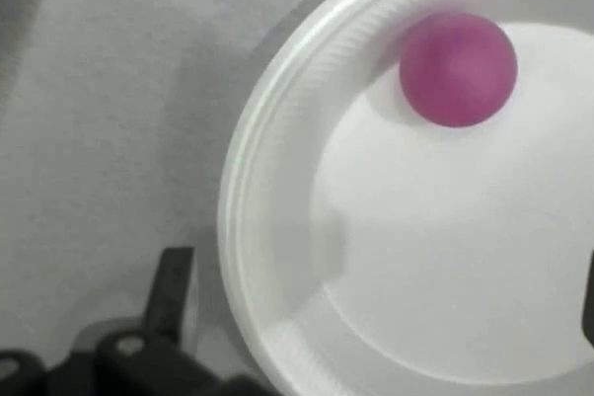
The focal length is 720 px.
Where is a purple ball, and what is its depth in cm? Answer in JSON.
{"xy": [457, 64], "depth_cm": 24.8}
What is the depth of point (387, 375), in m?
0.318
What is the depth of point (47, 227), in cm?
30.7
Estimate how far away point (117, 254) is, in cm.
31.0
